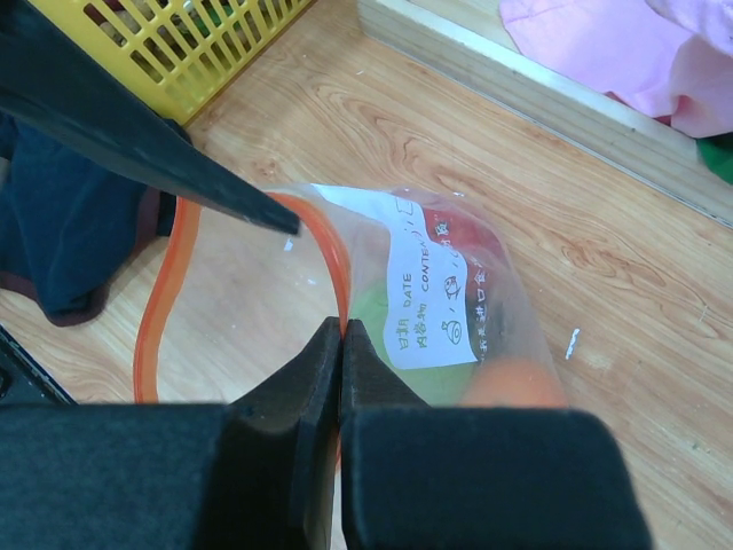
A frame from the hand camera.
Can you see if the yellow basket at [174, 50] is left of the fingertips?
yes
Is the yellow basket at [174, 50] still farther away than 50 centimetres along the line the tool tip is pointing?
no
